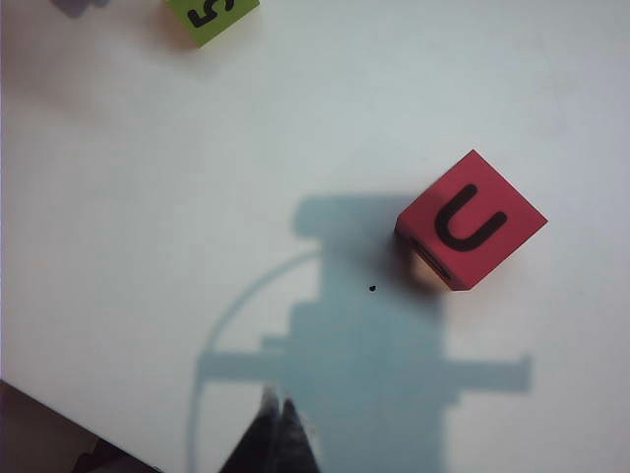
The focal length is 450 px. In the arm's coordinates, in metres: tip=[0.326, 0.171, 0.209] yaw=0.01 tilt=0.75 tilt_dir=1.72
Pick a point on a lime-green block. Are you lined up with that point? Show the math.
Lime-green block: at (207, 19)
Going straight down, the gripper lands at: (344, 353)
Gap right in the image ≈ -0.088 m
Gap up in the image ≈ 0.208 m
Image right, in the arm's axes = (cos(yaw), sin(yaw)) = (cos(0.01), sin(0.01)) = (1.000, 0.010)
Image up, in the arm's axes = (-sin(yaw), cos(yaw)) = (-0.010, 1.000)
Move = gap right · image right + gap up · image up = -0.088 · (1.000, 0.010) + 0.208 · (-0.010, 1.000) = (-0.090, 0.207) m
Target = tip + move = (0.326, 0.171) + (-0.090, 0.207) = (0.236, 0.378) m
Length of the move = √((-0.090)² + 0.207²) = 0.226 m
Lined up (within 0.02 m)? 0.226 ≥ 0.02, so no
